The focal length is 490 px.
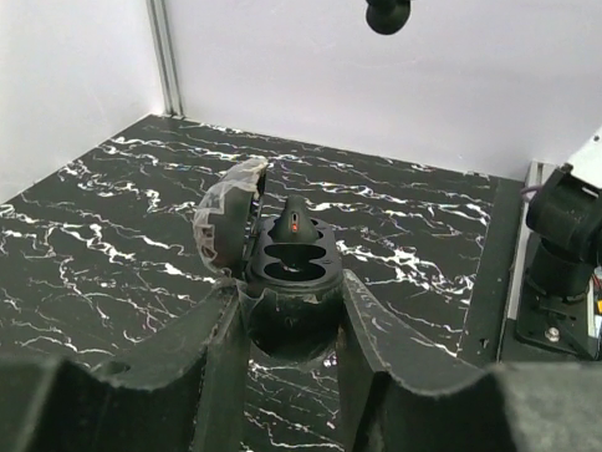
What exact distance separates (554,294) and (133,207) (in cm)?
58.4

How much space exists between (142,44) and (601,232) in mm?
856

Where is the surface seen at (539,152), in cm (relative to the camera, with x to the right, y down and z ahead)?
(39.4, -12.1, 79.8)

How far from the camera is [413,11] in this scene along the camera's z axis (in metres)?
0.752

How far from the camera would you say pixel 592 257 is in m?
0.486

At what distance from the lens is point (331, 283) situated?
0.116 metres

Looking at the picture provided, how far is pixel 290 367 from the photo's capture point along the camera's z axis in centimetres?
49.8

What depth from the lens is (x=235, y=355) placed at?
0.084 metres

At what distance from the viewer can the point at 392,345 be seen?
8.9cm

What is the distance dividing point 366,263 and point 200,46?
591 mm

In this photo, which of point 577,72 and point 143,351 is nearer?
point 143,351

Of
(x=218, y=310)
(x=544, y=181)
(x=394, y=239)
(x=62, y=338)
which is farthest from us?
(x=544, y=181)

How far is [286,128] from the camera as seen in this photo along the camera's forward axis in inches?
37.01

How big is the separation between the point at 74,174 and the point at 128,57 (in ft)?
0.875

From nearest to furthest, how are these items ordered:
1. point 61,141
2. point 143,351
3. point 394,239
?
1. point 143,351
2. point 394,239
3. point 61,141

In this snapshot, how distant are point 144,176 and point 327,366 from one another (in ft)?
1.586

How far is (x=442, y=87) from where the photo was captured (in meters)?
0.799

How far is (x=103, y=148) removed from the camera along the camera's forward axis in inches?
35.25

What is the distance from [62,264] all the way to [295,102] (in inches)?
20.15

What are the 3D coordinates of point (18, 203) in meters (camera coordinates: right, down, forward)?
(-0.445, -0.035, 0.754)

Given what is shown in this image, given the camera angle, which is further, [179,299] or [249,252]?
[179,299]

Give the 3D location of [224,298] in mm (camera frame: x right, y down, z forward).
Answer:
(-18, 17, 117)

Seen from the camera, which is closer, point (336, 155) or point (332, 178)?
point (332, 178)
